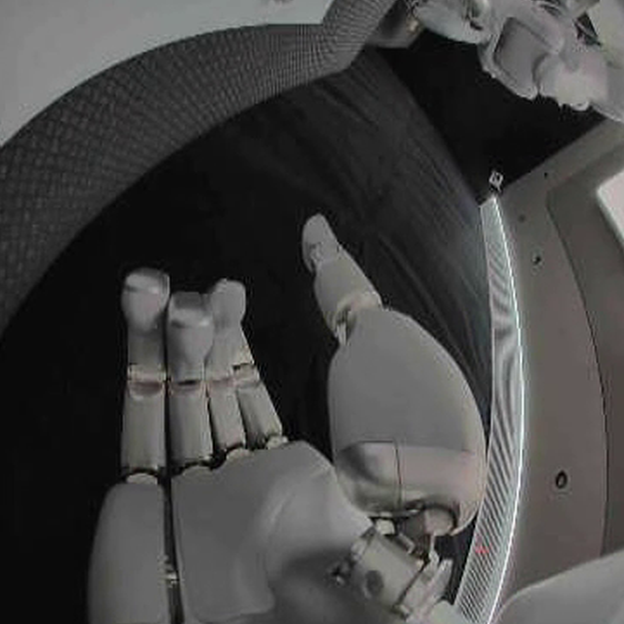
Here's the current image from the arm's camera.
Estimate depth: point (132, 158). 6.3 inches
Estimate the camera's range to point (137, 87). 4.4 inches
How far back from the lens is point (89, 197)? 5.3 inches
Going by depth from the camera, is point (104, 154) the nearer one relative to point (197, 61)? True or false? True
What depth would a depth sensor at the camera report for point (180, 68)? 5.4 inches
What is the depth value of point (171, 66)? 5.1 inches
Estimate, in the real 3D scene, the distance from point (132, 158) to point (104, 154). 1.5 inches
